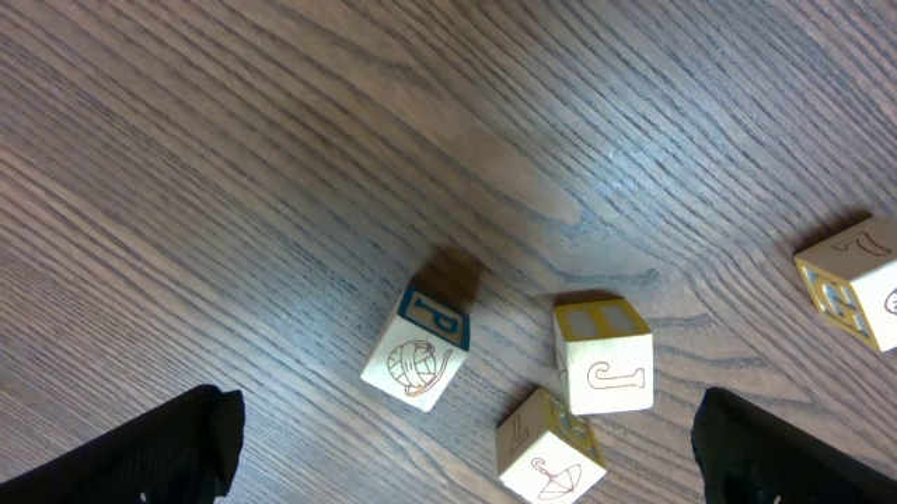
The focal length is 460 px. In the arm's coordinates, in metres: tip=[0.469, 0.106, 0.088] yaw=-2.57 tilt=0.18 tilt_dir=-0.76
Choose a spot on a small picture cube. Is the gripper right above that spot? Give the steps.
Small picture cube: pixel (418, 352)
Where the gripper would land: (457, 272)
Gap right in the image ≈ -0.013 m
Gap up in the image ≈ -0.020 m
Image right, in the arm's axes = (cos(yaw), sin(yaw)) = (cos(-2.57), sin(-2.57)) = (-0.841, -0.541)
Image up, in the arm's axes = (-sin(yaw), cos(yaw)) = (0.541, -0.841)
Move = gap right × image right + gap up × image up = -0.013 × (-0.841, -0.541) + (-0.020) × (0.541, -0.841) = (0.000, 0.024) m
Goal = tip + move = (0.469, 0.106) + (0.000, 0.024) = (0.469, 0.130) m
Length of the move = √(0.000² + 0.024²) = 0.024 m
Lined up (within 0.02 m)? 0.024 ≥ 0.02, so no
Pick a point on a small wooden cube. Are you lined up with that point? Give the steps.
Small wooden cube: pixel (550, 454)
Where the gripper would land: (457, 272)
Gap right in the image ≈ 0.037 m
Gap up in the image ≈ -0.062 m
Image right, in the arm's axes = (cos(yaw), sin(yaw)) = (cos(-2.57), sin(-2.57)) = (-0.841, -0.541)
Image up, in the arm's axes = (-sin(yaw), cos(yaw)) = (0.541, -0.841)
Move = gap right × image right + gap up × image up = 0.037 × (-0.841, -0.541) + (-0.062) × (0.541, -0.841) = (-0.065, 0.032) m
Goal = tip + move = (0.469, 0.106) + (-0.065, 0.032) = (0.404, 0.138) m
Length of the move = √((-0.065)² + 0.032²) = 0.072 m
Lined up (within 0.02 m)? 0.072 ≥ 0.02, so no
